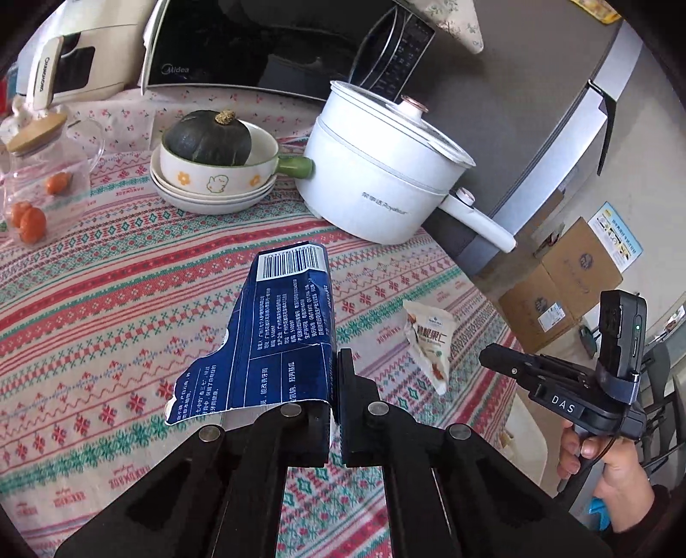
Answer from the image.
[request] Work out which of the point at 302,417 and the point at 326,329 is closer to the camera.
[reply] The point at 302,417 is in front.
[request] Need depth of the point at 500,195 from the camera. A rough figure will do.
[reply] The camera is 46 cm from the point at 500,195.
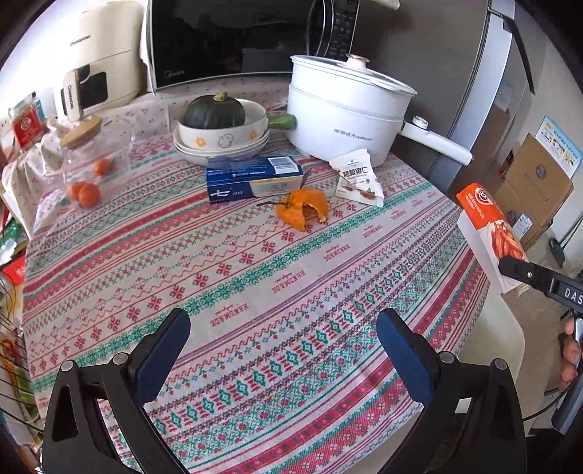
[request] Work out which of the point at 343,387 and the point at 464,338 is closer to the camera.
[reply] The point at 343,387 is in front.
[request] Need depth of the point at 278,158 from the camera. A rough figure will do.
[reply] The camera is 30 cm from the point at 278,158.
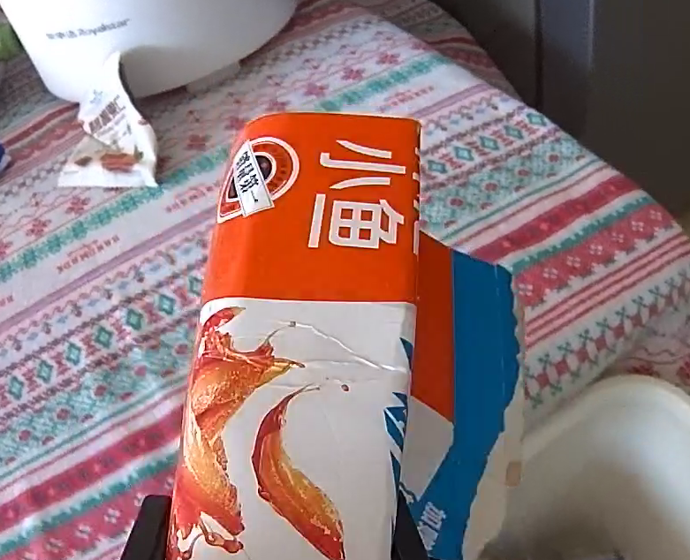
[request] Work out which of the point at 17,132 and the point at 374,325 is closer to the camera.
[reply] The point at 374,325 is in front.
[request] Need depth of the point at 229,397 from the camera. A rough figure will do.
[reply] The camera is 10 cm from the point at 229,397.
